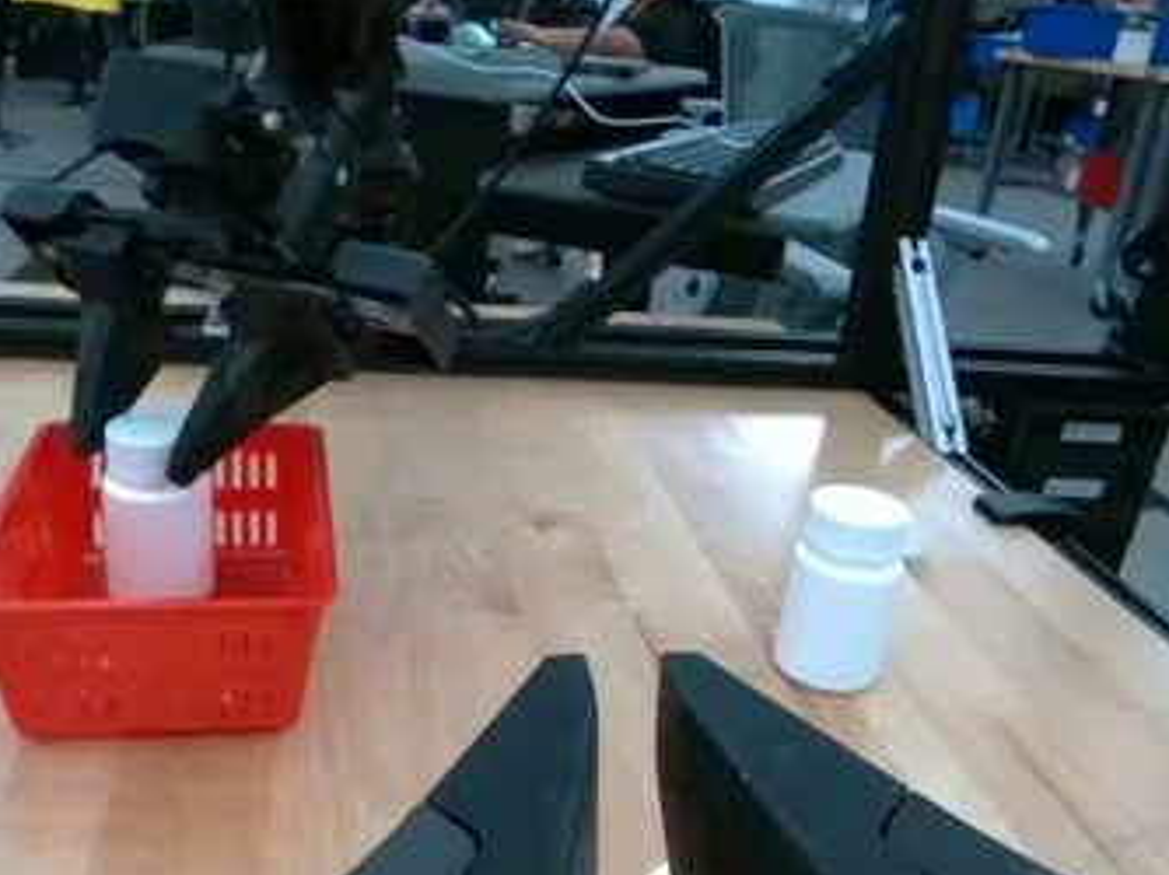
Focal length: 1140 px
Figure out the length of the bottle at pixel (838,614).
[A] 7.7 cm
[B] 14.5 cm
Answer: A
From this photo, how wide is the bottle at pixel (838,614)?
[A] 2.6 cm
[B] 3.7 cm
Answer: B
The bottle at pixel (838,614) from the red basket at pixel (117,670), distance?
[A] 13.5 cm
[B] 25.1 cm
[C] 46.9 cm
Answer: B
